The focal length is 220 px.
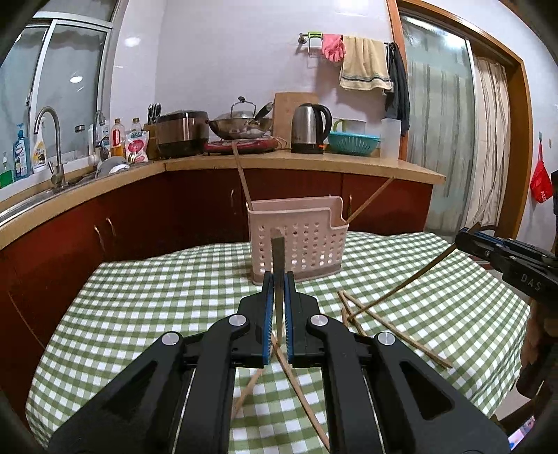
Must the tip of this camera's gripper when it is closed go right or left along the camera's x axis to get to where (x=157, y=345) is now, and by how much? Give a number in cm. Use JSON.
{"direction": "left", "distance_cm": 4.0}

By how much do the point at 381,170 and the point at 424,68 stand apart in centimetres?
131.0

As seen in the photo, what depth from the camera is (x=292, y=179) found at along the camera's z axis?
0.738 meters

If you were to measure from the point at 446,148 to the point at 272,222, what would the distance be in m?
1.696

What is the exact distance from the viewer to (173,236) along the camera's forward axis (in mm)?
907

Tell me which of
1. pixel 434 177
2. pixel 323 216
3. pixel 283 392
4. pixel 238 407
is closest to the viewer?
pixel 238 407

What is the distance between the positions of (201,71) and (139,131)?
0.608 meters

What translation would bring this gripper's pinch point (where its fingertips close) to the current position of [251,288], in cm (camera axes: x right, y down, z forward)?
(-5.1, 8.1, 25.2)

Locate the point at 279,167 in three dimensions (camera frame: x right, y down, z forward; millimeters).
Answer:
(-1, -199, 718)

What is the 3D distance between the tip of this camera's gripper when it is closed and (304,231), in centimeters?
23.4

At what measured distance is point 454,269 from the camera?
402mm

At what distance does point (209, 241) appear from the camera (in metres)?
0.905

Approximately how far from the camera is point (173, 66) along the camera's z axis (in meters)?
1.104

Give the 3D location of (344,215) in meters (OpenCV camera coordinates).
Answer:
(0.236, -0.038, 0.754)

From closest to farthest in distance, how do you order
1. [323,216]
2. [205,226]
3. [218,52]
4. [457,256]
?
[323,216] → [457,256] → [205,226] → [218,52]

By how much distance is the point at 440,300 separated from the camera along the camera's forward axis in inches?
12.30

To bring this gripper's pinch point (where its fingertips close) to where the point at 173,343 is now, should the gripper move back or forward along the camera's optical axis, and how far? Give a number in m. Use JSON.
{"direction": "back", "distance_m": 0.074}

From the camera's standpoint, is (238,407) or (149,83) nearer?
(238,407)

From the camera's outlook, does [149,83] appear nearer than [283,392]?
No

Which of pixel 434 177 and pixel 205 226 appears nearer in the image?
pixel 434 177

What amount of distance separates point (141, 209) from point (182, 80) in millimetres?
1067

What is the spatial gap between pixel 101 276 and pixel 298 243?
460mm

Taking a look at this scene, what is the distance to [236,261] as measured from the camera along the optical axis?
464 mm

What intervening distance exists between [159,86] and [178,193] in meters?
1.079

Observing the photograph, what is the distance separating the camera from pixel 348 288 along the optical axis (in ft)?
1.245

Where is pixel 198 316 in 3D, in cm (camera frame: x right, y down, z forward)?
(-12.9, 14.6, 30.7)

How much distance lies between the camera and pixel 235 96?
1152 mm
